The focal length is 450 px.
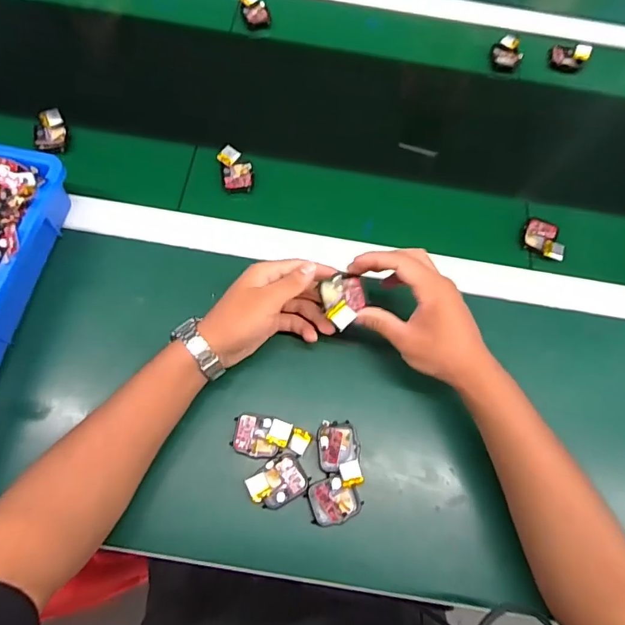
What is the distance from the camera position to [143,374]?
0.377 metres

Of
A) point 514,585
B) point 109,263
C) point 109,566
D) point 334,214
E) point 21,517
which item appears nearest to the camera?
point 21,517

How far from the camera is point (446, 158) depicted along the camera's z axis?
1069mm

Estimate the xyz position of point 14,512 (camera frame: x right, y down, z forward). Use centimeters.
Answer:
(-21.5, 14.5, 32.7)

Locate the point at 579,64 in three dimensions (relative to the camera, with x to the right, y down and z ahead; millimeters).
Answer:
(368, -342, 622)

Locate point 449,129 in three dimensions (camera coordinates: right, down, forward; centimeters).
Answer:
(31.5, -42.3, 104.0)

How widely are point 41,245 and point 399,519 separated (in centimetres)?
43.4

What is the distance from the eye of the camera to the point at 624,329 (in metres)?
0.471

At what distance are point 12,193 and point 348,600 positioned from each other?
1.663 ft

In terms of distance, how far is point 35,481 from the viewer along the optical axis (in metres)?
0.338

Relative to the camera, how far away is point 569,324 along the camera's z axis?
49.0 centimetres

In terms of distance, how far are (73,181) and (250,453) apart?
0.352 meters

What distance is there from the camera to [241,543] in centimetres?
39.2

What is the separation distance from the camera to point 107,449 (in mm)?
353

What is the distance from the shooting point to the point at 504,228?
1.719 feet

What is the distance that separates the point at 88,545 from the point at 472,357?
342 millimetres

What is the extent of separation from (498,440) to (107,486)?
12.46 inches

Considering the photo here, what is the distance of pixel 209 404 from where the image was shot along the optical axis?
0.423 metres

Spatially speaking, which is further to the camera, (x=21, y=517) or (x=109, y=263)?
(x=109, y=263)

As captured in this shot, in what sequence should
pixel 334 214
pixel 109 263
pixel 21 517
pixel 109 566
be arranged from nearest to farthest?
pixel 21 517 → pixel 109 263 → pixel 334 214 → pixel 109 566

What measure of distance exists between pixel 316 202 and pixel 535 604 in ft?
1.439

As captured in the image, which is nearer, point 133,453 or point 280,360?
point 133,453

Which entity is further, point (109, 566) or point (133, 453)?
point (109, 566)
